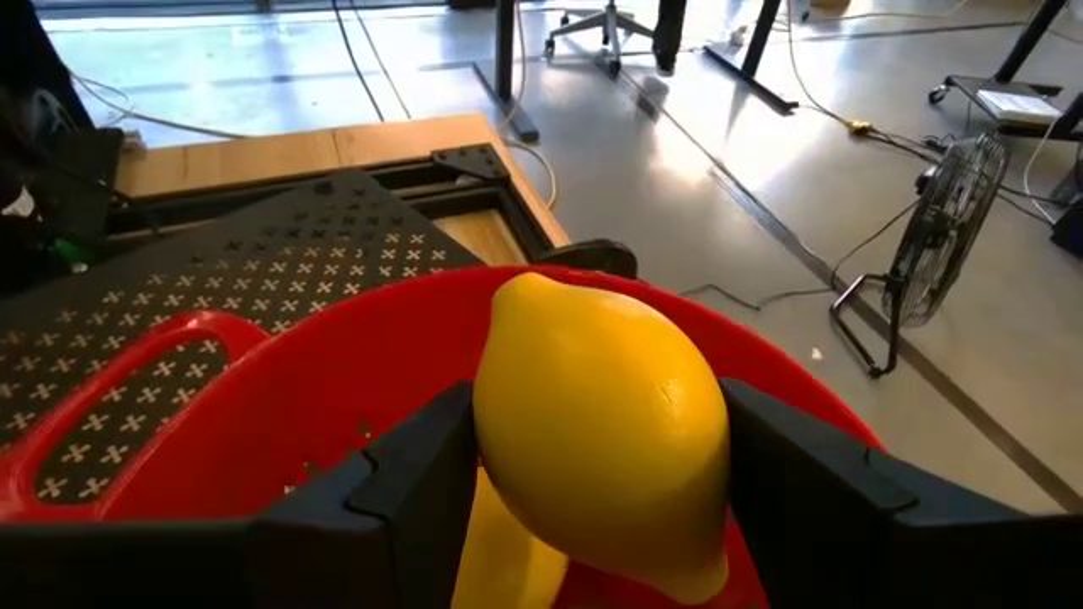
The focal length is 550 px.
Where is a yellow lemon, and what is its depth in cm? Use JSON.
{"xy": [603, 422], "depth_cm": 8.0}
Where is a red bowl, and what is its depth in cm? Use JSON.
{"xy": [254, 422], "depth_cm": 11.7}
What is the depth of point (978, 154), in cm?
135.4
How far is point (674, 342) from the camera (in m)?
0.089
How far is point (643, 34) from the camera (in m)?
2.923
